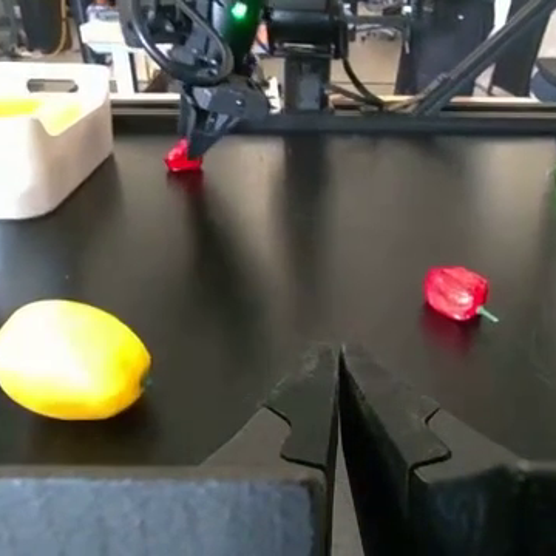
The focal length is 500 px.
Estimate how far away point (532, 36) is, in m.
0.552
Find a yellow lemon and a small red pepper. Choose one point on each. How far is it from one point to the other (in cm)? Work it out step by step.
Yellow lemon: pixel (70, 360), depth: about 20.2 cm
Small red pepper: pixel (454, 288), depth: about 28.7 cm
Gap in the image plane: about 18.5 cm
Depth gap = 28.7 - 20.2 = 8.5 cm
Total distance = sqrt(gap in the image plane^2 + depth gap^2) = sqrt(18.5^2 + 8.5^2) = 20.4 cm
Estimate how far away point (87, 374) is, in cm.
20.4
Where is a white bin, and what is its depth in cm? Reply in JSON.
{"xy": [30, 155], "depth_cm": 36.9}
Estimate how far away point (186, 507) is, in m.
0.035
